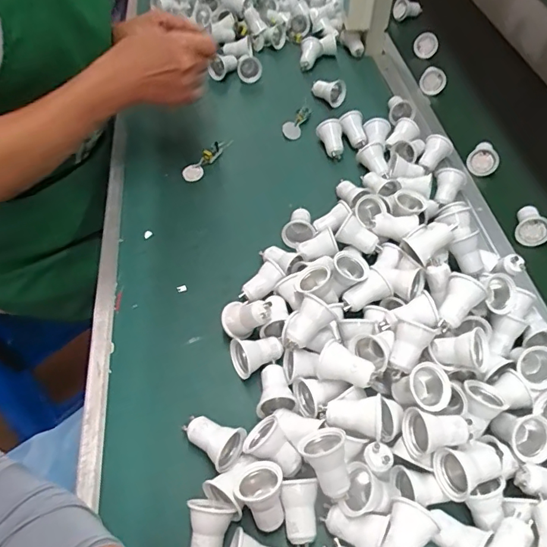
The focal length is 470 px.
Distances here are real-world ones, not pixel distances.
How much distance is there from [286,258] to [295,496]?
0.21 metres

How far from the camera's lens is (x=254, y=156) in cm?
58.8

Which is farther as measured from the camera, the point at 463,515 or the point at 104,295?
the point at 104,295

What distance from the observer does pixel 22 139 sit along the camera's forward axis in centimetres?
44.2

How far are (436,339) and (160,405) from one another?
0.23m

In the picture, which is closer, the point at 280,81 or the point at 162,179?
the point at 162,179

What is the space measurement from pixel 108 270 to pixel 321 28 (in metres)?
0.52

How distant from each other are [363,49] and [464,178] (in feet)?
1.04

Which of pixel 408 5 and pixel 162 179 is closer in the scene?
pixel 162 179

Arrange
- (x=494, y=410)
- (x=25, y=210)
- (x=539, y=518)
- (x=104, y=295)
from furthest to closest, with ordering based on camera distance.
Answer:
(x=25, y=210), (x=104, y=295), (x=494, y=410), (x=539, y=518)

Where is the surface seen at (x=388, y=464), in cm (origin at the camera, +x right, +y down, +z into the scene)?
(8.0, 13.3, 32.5)

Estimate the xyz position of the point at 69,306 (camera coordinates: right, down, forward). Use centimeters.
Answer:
(-26.5, 4.3, 60.6)

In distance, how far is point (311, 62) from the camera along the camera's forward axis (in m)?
0.70

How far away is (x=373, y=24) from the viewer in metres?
0.70

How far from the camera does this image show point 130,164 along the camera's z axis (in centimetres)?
59.3

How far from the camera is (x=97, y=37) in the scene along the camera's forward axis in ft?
1.85

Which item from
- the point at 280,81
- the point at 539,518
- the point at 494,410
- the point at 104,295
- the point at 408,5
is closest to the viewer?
the point at 539,518

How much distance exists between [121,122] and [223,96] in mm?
165

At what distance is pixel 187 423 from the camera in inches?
14.60

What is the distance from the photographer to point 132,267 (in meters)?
0.48

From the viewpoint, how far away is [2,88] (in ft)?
1.52

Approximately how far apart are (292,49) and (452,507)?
666 millimetres

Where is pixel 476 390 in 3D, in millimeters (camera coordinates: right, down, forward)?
(161, 93, 370)
